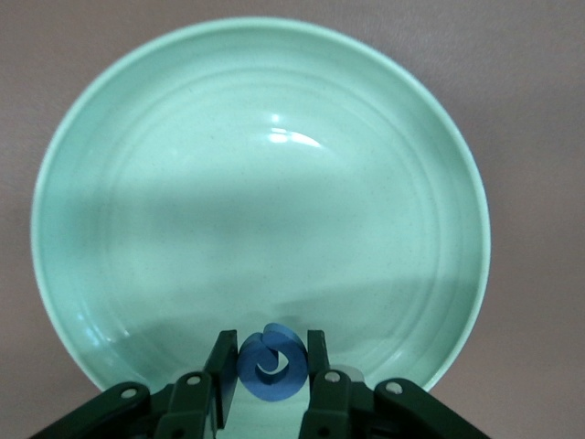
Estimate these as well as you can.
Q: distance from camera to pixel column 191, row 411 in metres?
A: Approximately 0.095 meters.
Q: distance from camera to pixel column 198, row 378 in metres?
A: Approximately 0.117 meters.
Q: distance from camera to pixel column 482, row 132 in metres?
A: Approximately 0.163 meters.
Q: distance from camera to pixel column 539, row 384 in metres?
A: Approximately 0.192 meters.
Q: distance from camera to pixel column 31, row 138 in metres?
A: Approximately 0.166 meters.
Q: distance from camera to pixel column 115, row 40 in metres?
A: Approximately 0.156 meters.
